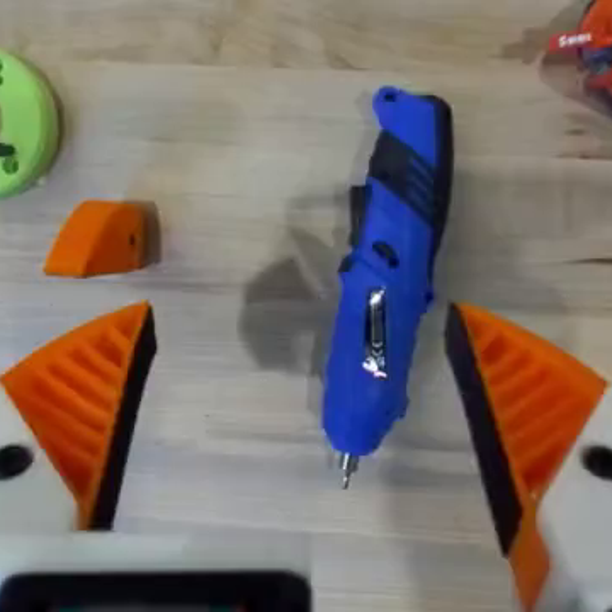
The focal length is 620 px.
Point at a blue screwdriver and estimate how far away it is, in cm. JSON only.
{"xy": [402, 198], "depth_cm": 33.4}
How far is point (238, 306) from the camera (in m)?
0.382
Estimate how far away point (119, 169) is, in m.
0.379
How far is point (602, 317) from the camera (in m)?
0.370
